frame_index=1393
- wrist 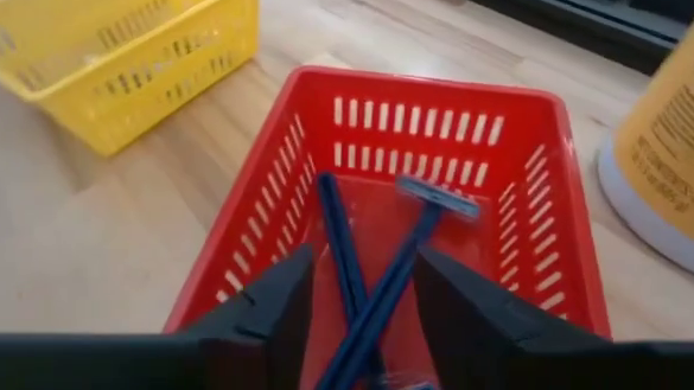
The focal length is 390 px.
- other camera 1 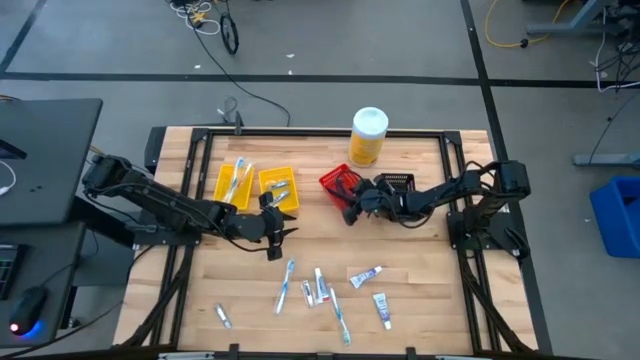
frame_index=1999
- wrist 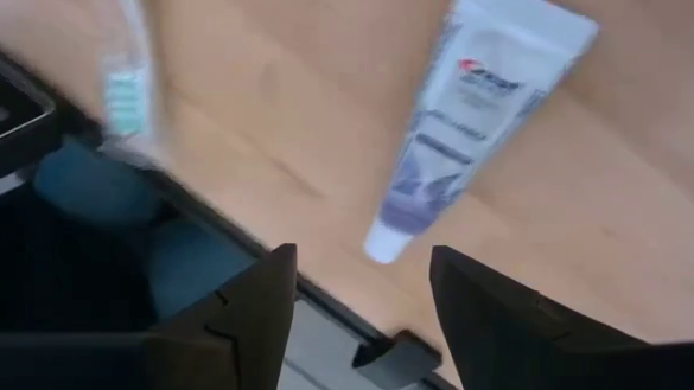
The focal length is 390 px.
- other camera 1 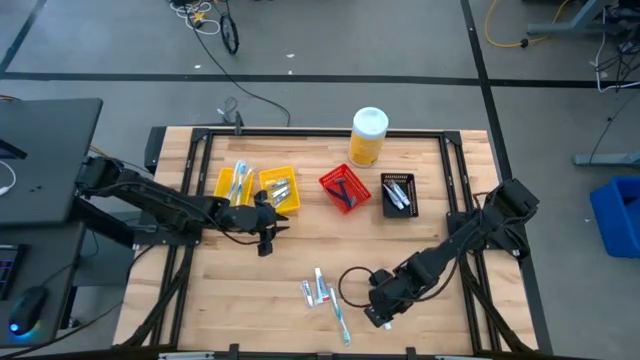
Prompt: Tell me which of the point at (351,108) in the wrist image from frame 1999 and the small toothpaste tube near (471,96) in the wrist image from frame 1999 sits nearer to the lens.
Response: The small toothpaste tube near (471,96) in the wrist image from frame 1999 is closer to the camera.

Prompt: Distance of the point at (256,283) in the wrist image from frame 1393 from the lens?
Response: That's 7.8 centimeters.

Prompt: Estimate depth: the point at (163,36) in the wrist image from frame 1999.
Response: I'd say 15.5 centimeters.

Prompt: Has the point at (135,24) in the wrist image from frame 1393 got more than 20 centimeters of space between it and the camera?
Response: yes

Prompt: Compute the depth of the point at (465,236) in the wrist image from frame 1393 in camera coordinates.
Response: 17.9 centimeters from the camera.

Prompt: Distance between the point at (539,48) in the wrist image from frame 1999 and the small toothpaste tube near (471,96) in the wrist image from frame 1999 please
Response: About 2.1 centimeters.

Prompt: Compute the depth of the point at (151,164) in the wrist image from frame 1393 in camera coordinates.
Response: It's about 21.5 centimeters away.

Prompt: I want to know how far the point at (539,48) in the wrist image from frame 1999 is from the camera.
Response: Depth: 10.7 centimeters.

